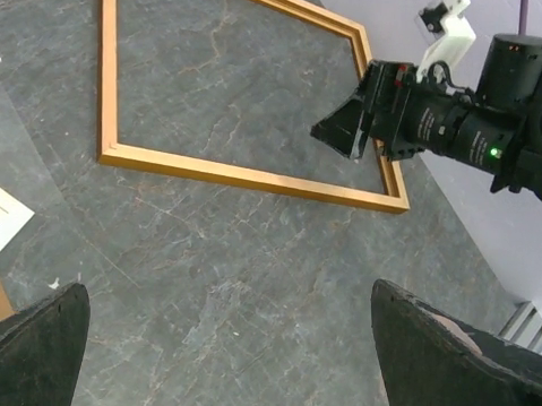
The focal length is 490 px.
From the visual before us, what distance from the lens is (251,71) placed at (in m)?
0.668

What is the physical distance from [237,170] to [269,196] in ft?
0.188

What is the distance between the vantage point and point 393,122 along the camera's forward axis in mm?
509

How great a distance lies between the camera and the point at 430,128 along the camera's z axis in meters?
0.494

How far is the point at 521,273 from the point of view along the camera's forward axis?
806mm

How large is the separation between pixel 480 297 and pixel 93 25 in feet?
2.130

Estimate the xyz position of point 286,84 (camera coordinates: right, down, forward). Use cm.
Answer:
(2.0, -16.5, 69.7)

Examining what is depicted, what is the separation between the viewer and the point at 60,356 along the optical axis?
4.60 inches

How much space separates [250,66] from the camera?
67.0 cm

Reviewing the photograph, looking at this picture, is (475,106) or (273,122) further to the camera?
(273,122)

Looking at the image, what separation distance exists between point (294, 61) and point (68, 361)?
0.658 m

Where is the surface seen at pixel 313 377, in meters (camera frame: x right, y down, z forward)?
(0.045, 0.188, 0.522)

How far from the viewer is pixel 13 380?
91 mm

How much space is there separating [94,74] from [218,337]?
310 mm

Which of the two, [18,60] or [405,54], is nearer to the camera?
[18,60]

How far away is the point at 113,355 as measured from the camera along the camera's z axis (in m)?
0.413

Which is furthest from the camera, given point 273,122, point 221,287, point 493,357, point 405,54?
point 405,54

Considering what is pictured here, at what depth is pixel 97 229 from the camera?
45.3 centimetres

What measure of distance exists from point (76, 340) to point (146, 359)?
1.056 feet

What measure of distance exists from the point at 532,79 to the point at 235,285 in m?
0.328

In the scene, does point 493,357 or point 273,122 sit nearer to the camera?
point 493,357

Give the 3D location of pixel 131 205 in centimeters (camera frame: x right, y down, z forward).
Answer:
(-14.0, 0.2, 48.3)

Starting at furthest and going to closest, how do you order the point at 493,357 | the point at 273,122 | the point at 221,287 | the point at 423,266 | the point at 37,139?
1. the point at 423,266
2. the point at 273,122
3. the point at 221,287
4. the point at 37,139
5. the point at 493,357
